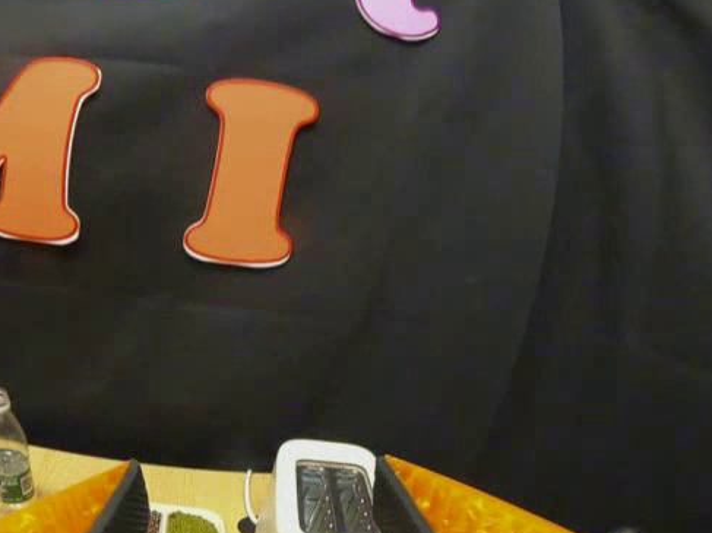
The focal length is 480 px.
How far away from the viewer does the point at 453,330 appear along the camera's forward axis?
832 millimetres

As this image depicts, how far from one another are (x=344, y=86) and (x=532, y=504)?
905 mm

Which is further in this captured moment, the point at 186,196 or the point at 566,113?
the point at 566,113

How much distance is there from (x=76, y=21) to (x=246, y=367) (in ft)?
2.28

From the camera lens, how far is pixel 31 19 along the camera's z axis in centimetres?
50.7

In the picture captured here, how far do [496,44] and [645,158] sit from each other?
36.7 centimetres

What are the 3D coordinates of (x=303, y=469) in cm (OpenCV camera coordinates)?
(-4.8, 25.4, 47.2)

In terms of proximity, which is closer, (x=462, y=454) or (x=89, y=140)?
(x=89, y=140)

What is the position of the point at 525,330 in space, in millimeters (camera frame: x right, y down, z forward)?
(345, 143, 895)

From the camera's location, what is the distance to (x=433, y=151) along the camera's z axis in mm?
767

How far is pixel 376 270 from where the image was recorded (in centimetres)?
76.8

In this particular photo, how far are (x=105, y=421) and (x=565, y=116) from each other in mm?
1102

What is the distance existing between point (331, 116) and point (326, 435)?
61.9 centimetres

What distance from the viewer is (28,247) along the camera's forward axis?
0.58m

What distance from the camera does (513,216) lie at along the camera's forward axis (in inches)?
33.02

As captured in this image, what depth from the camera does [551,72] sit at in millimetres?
840

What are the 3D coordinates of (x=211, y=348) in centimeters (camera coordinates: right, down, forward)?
(-22.4, 14.8, 70.2)

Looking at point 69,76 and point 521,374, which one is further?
point 521,374

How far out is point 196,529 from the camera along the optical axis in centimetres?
48.0

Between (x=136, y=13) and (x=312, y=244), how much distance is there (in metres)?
0.51

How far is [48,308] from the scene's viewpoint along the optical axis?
1.987ft
